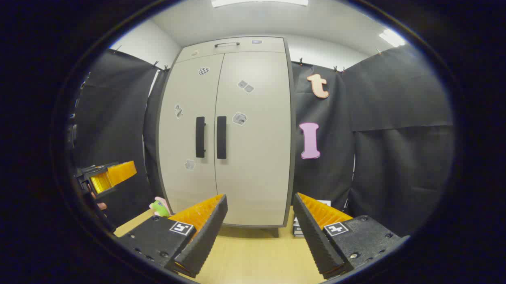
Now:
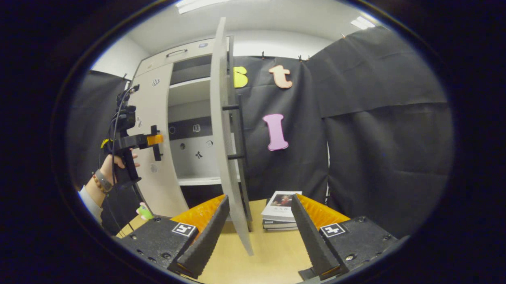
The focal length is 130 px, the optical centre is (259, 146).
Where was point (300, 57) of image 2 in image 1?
[335, 68]
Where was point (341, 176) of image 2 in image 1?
[362, 189]
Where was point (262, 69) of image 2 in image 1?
[300, 75]
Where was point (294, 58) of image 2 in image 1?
[330, 68]
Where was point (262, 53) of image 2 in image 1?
[300, 60]
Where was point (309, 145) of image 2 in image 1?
[338, 156]
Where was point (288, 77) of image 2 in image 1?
[325, 87]
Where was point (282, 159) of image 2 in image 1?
[311, 168]
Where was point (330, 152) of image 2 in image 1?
[355, 165]
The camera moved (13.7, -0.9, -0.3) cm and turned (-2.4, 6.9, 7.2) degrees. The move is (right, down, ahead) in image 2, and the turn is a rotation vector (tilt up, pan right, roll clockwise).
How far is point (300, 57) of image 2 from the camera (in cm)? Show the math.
In image 1: (335, 68)
Lens distortion: too large to triangulate
Depth by eye: about 101.4 cm
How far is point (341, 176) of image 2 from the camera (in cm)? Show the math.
In image 1: (362, 189)
Lens distortion: too large to triangulate
Depth by eye: about 92.3 cm
